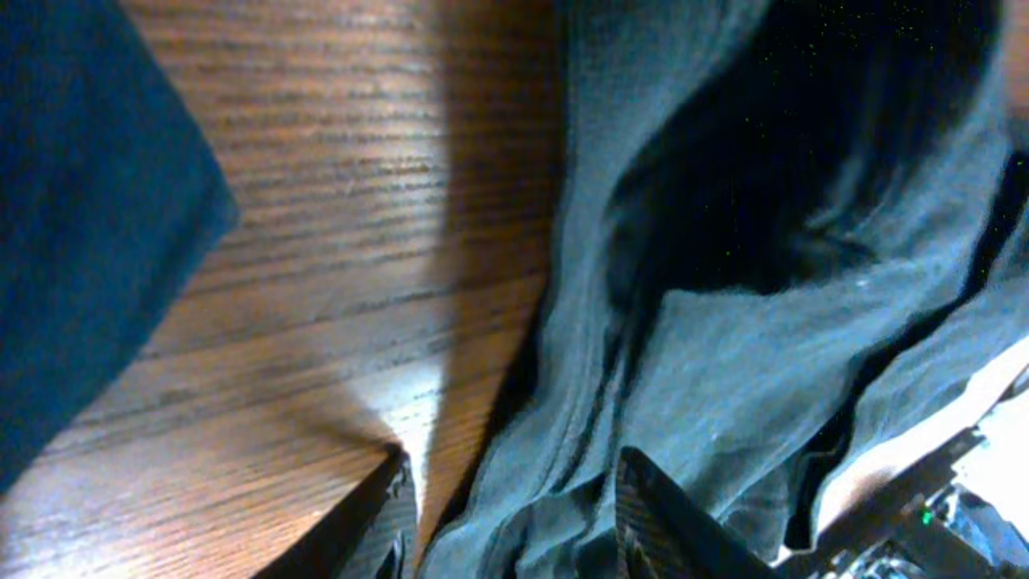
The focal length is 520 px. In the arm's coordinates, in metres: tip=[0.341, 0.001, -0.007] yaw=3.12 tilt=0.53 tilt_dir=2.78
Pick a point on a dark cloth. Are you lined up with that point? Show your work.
Dark cloth: at (116, 201)
Going straight down, the gripper lands at: (483, 432)
Offset right in the image ≈ -0.038 m
Offset up in the image ≈ 0.060 m
Image right, in the arm's axes = (cos(yaw), sin(yaw)) = (cos(3.12), sin(3.12)) = (-1.000, 0.022)
Image up, in the arm's axes = (-sin(yaw), cos(yaw)) = (-0.022, -1.000)
Move = offset right × image right + offset up × image up = -0.038 × (-1.000, 0.022) + 0.060 × (-0.022, -1.000) = (0.037, -0.061) m
New position = tip + move = (0.341, 0.001) + (0.037, -0.061) = (0.378, -0.060) m
Length of the move = √(0.037² + (-0.061)²) = 0.071 m
Lined up (within 0.02 m)? 0.071 ≥ 0.02, so no
